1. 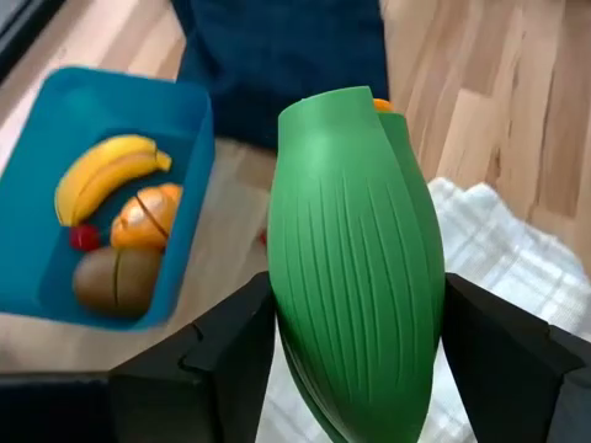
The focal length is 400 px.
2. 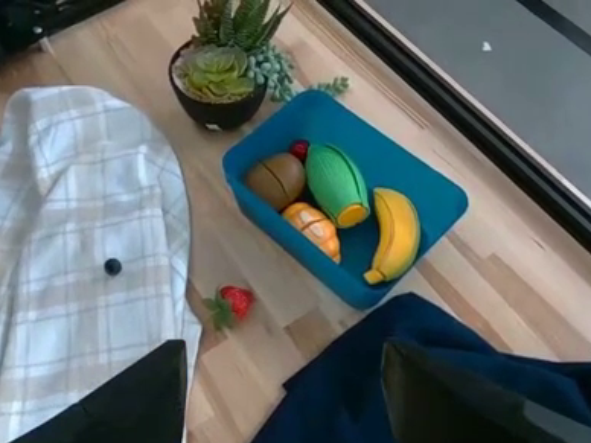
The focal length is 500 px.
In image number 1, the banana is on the left.
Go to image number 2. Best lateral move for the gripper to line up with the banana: right.
